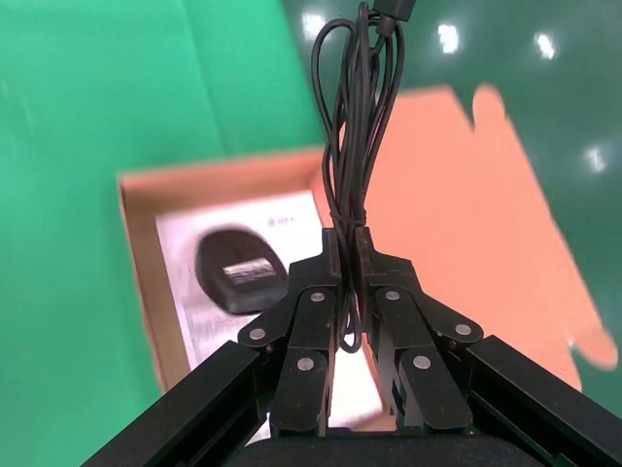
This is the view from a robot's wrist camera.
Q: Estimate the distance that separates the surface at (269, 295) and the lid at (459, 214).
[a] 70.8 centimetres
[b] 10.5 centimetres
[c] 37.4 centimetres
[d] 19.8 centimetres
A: [d] 19.8 centimetres
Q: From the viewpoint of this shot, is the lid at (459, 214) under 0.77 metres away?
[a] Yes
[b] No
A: [a] Yes
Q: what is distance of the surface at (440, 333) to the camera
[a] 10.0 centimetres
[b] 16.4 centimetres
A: [a] 10.0 centimetres
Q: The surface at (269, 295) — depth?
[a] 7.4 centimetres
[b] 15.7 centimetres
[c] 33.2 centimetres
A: [c] 33.2 centimetres
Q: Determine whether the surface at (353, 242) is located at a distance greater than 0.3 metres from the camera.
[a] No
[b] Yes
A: [a] No
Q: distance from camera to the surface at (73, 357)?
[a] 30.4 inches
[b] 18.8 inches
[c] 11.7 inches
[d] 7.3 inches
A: [c] 11.7 inches
